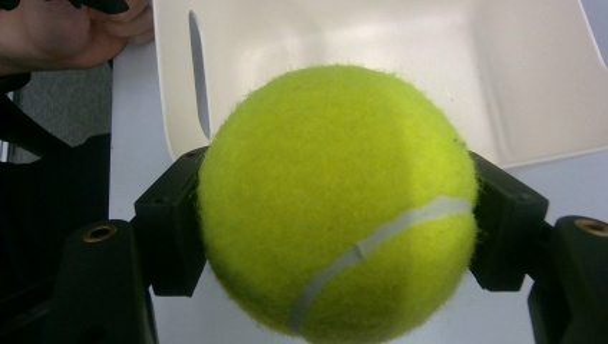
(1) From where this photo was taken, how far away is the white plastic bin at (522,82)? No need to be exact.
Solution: 25cm.
